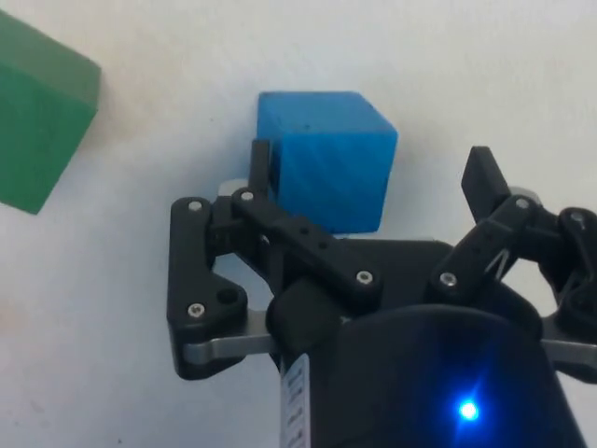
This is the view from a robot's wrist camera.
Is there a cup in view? No, there's no cup.
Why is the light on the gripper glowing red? The light on the gripper is glowing blue, not red.
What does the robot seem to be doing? It seems to be lining up its open gripper to pick up a block.
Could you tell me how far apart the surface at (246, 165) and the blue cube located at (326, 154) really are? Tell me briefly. ~7.5 cm
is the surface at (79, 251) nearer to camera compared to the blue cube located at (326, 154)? no
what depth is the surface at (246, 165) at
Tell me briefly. 28.0 cm.
